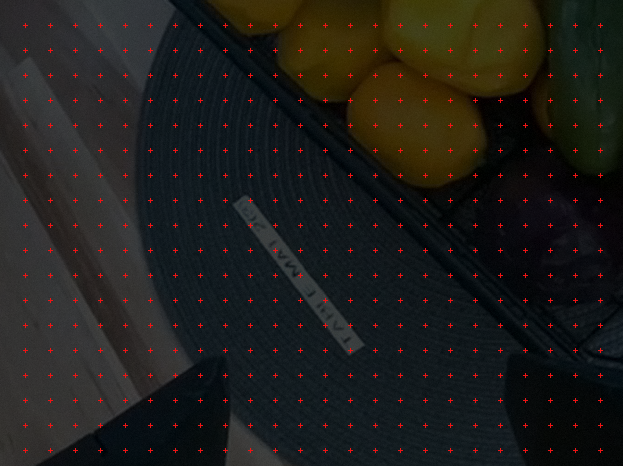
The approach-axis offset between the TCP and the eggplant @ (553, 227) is 12 cm.
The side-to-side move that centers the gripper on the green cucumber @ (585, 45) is 8 cm to the right.
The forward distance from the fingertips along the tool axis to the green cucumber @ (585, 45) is 12 cm.
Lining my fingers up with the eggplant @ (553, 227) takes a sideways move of 8 cm to the right.
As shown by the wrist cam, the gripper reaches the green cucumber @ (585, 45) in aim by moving up.
